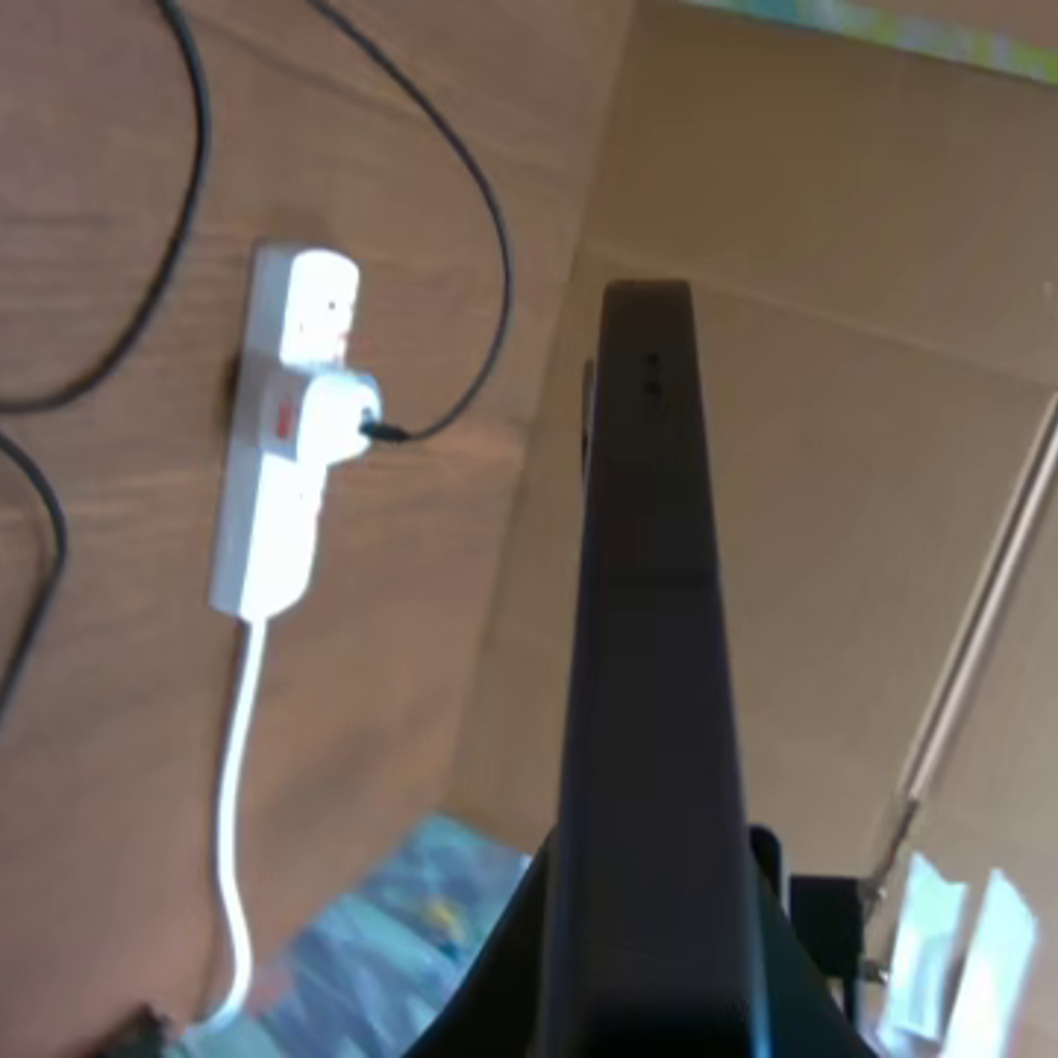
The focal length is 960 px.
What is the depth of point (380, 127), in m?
0.544
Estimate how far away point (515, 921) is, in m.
0.072
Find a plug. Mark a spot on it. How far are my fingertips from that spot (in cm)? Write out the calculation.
Where the fingertips would meet: at (648, 868), depth ≈ 9.5 cm
Plug: at (307, 401), depth ≈ 47.5 cm
Ahead = object depth − fingertip depth = 47.5 − 9.5 = 38.0 cm
Right of the fingertips ≈ -17.4 cm
Down from the fingertips ≈ -9.8 cm
Total distance = √(ahead² + right² + down²) = √(38.0² + (-17.4)² + (-9.8)²) = 42.9 cm
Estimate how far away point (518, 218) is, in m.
0.743
